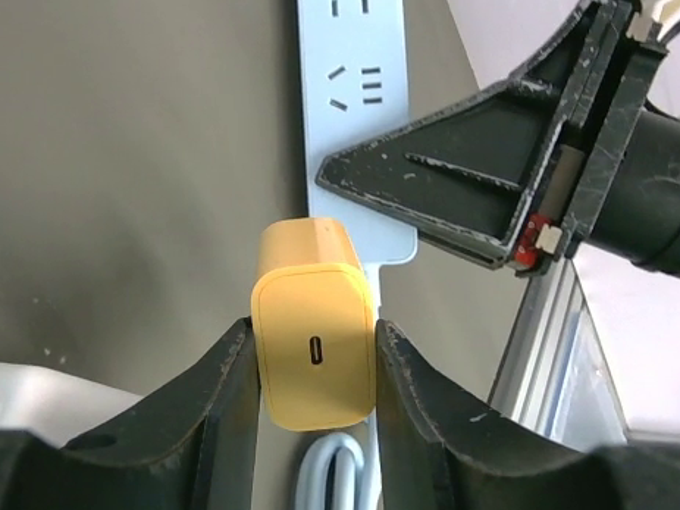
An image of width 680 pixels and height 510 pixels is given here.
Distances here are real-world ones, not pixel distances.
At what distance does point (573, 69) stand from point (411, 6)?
175 millimetres

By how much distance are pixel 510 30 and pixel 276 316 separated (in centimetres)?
39.1

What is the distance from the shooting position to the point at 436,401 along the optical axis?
0.091 meters

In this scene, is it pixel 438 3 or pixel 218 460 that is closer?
pixel 218 460

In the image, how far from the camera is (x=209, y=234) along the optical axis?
0.695 feet

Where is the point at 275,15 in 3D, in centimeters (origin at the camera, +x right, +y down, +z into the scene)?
(-2.9, -10.6, 25.3)

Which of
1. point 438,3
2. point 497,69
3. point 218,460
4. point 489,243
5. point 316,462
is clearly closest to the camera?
point 218,460

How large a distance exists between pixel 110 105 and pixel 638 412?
0.672 metres

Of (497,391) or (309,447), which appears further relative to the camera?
(497,391)

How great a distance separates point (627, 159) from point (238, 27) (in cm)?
16.0

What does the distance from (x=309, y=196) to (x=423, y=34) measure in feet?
0.589

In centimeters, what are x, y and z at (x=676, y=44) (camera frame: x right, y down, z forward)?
(23.2, -14.5, 40.4)

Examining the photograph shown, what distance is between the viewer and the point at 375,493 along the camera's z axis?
243 mm

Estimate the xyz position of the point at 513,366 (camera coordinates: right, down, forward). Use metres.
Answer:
(0.135, 0.088, 0.454)

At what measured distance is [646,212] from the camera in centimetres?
21.6

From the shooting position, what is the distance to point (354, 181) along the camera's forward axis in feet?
0.751

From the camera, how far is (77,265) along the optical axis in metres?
0.170

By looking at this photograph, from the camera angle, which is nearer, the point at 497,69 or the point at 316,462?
the point at 316,462

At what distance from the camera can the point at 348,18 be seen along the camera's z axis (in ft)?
0.789

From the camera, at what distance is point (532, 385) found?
1.503ft

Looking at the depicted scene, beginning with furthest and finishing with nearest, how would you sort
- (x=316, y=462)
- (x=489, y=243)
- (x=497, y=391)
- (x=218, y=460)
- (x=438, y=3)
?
(x=497, y=391) → (x=438, y=3) → (x=316, y=462) → (x=489, y=243) → (x=218, y=460)

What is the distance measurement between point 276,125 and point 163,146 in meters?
0.061

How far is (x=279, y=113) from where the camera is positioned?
0.249 meters
